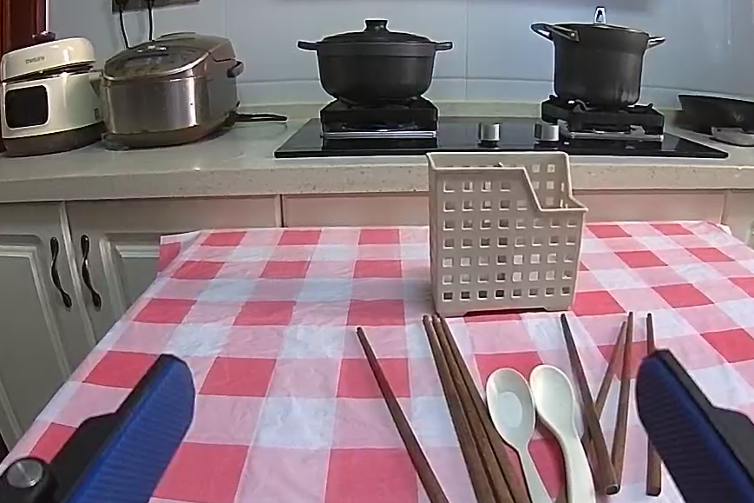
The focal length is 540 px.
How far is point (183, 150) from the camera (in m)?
0.912
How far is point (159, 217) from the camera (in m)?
0.772
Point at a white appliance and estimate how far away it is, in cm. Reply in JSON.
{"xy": [49, 97], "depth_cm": 90.1}
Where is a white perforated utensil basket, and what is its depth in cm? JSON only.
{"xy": [502, 215], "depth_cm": 49.0}
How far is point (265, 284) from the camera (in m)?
0.592
